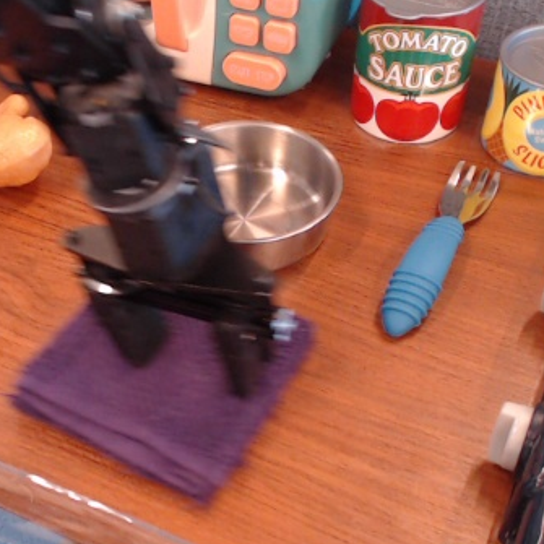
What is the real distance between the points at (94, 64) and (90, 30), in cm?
1.4
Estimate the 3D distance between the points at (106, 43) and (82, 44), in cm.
1.5
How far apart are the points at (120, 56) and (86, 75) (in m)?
0.01
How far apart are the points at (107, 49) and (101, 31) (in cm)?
0.7
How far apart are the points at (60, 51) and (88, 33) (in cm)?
1.0
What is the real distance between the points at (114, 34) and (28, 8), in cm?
4.5
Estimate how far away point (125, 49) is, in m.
0.32
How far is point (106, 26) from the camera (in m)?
0.30
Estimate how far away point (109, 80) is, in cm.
31.6
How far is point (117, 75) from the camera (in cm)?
31.2
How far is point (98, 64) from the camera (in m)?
0.30
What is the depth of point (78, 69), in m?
0.30
